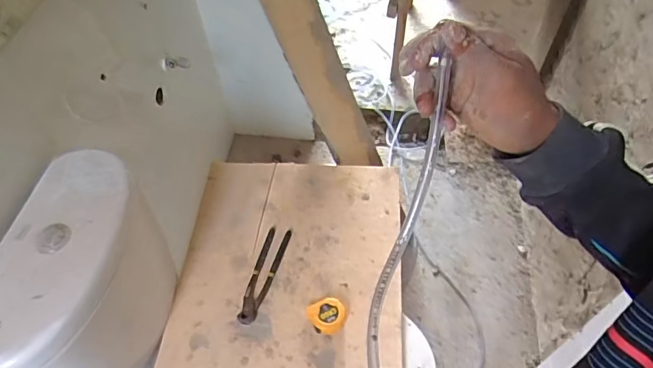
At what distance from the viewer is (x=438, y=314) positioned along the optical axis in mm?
1423

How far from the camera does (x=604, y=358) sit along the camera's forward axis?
1.103 feet

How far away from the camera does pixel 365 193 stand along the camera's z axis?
3.702 feet

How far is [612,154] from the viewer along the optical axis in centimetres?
37.3

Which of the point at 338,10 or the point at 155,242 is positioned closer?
the point at 155,242

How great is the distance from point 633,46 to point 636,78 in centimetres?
7.6

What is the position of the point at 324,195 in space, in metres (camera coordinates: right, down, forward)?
(-0.005, 0.026, 1.131)

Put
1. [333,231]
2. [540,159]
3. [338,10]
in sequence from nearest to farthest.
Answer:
[540,159]
[333,231]
[338,10]

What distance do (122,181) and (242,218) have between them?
1.209ft

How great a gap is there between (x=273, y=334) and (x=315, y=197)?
1.097 feet

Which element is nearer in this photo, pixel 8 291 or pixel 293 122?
pixel 8 291

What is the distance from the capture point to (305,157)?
187.4cm

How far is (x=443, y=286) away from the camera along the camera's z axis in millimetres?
1464

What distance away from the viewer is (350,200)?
3.669ft

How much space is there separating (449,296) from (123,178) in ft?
3.401

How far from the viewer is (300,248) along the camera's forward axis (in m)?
1.049

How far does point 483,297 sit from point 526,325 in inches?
5.50

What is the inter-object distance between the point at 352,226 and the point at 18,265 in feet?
2.113

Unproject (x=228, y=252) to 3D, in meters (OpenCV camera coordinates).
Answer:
(-0.215, 0.152, 1.048)

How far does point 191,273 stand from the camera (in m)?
1.029

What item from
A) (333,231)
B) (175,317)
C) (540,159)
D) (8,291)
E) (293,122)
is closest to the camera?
(540,159)

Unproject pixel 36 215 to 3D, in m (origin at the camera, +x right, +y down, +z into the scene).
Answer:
(-0.443, 0.048, 0.723)

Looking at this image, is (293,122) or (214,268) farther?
(293,122)
